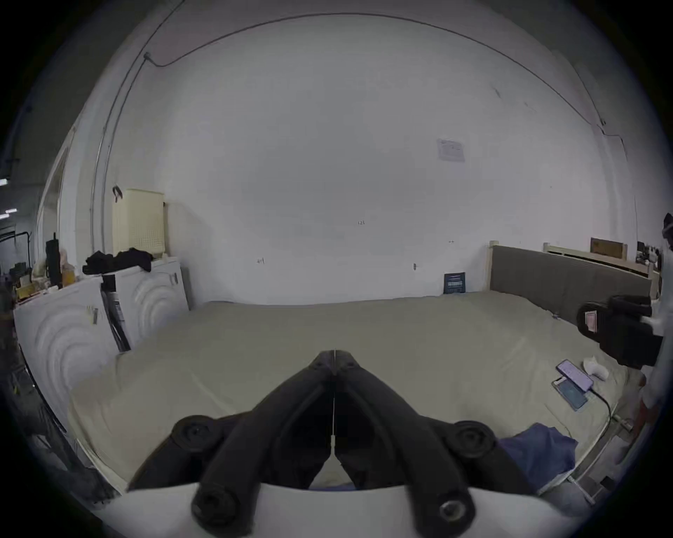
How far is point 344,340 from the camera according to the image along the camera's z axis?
26.98 inches

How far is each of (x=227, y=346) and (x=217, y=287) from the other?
28.93 inches

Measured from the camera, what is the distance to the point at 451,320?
2.521 ft

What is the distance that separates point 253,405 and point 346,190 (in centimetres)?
110.8

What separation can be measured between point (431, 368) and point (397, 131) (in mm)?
1304

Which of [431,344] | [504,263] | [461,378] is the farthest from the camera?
[504,263]

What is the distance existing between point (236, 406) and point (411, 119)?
5.441 ft

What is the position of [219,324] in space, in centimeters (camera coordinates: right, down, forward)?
(-53.0, 24.7, 78.2)

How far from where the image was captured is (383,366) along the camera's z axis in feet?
1.731

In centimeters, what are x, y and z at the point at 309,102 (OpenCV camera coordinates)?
(-18.0, -109.8, 99.2)

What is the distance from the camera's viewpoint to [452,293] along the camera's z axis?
113.2cm

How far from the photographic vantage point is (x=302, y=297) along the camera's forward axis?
1.213m

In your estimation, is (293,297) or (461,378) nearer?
(461,378)

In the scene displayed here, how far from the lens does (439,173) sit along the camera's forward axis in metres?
1.088

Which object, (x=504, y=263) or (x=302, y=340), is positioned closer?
(x=302, y=340)

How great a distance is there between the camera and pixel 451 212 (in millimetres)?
1133

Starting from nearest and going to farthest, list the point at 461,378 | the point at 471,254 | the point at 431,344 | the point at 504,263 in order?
1. the point at 461,378
2. the point at 431,344
3. the point at 504,263
4. the point at 471,254

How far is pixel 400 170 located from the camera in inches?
42.85

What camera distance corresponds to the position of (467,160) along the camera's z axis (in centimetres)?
106.5

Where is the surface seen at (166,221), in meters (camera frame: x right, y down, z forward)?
(-1.281, -0.367, 1.105)

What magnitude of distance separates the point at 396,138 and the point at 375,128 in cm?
14.6

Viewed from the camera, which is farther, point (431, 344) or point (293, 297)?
point (293, 297)

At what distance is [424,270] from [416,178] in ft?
1.933
